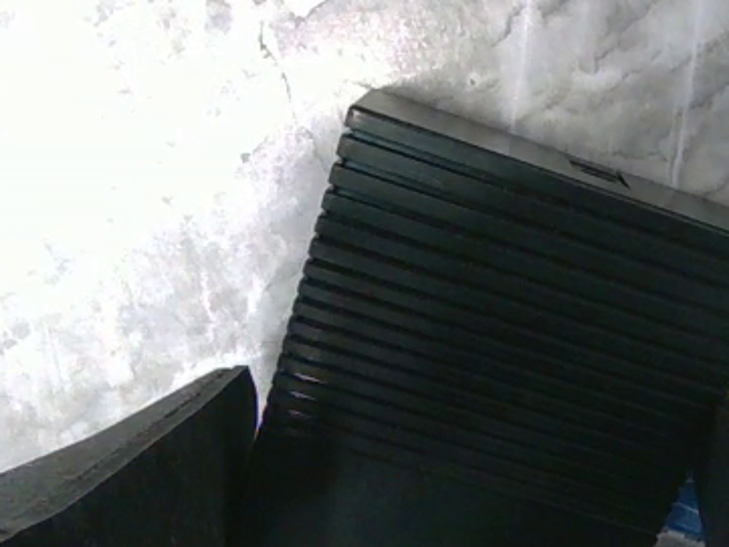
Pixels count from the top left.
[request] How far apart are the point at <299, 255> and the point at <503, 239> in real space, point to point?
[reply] About 4.8 cm.
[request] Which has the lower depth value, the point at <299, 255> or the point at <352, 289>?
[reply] The point at <352, 289>.
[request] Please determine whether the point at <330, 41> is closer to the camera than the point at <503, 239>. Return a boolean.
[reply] False
